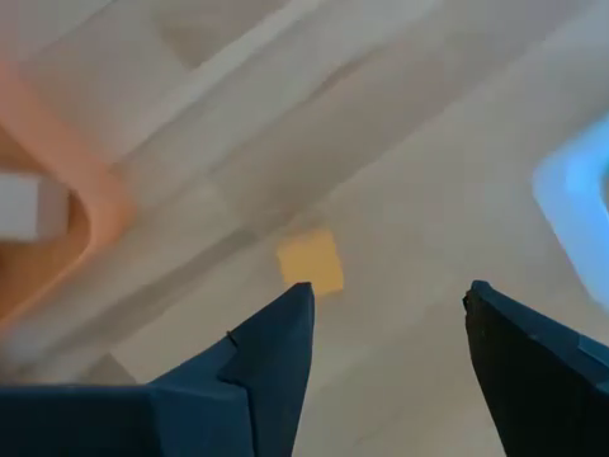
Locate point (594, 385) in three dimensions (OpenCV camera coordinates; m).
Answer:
(0.041, 0.022, 0.054)

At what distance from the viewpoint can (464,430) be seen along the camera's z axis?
264 millimetres

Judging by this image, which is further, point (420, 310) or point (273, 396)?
point (420, 310)

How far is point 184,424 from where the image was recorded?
42 mm

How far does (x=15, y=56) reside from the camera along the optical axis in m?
0.221

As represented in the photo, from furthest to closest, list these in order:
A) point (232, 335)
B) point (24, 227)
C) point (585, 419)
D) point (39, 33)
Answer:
point (39, 33) > point (24, 227) > point (232, 335) > point (585, 419)

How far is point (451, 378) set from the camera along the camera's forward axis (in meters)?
0.258

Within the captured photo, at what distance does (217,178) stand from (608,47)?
0.823 feet

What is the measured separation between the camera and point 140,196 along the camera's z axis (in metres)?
0.233

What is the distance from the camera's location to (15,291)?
9.13 inches

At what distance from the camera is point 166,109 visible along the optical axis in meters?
0.229

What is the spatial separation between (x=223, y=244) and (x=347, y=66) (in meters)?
0.122

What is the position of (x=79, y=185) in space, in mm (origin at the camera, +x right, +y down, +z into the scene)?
(-98, -19, 189)

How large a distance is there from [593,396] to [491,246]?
0.213 metres

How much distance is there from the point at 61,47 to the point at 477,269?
0.862 feet

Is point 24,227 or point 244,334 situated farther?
point 24,227

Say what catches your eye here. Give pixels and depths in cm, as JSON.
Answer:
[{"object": "small orange block", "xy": [311, 262], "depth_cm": 21.6}]

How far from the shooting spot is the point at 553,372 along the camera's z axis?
0.196 feet
